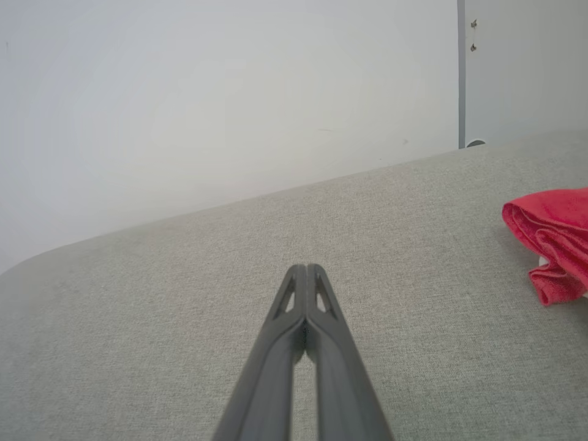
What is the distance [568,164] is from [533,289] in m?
0.194

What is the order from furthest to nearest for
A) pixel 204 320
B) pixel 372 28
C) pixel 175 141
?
1. pixel 175 141
2. pixel 372 28
3. pixel 204 320

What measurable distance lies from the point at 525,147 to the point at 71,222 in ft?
3.165

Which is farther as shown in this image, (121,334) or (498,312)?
(121,334)

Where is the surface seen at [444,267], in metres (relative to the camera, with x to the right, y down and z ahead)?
(0.120, 0.037, 0.237)

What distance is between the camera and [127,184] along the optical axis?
2.325ft

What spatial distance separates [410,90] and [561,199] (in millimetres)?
410

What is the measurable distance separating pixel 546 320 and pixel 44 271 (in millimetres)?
637

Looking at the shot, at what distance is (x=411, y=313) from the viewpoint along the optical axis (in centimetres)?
21.4

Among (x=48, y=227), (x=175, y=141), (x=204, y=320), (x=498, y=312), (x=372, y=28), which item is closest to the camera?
(x=498, y=312)

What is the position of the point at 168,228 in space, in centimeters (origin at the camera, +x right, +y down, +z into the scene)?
(-18.9, 1.2, 46.1)

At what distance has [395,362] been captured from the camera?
19.2 cm

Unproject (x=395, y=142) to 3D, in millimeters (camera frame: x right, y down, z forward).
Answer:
(205, -157, 602)

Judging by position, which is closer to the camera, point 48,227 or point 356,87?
point 356,87

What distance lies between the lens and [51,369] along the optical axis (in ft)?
0.928

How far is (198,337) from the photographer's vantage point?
0.255m

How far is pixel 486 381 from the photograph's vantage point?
0.549 ft

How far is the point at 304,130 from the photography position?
0.604m

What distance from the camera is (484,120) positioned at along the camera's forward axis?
0.616 meters

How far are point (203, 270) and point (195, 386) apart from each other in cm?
12.7

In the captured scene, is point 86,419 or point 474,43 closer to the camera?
point 86,419

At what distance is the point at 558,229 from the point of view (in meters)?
0.188

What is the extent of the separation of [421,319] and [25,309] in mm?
482
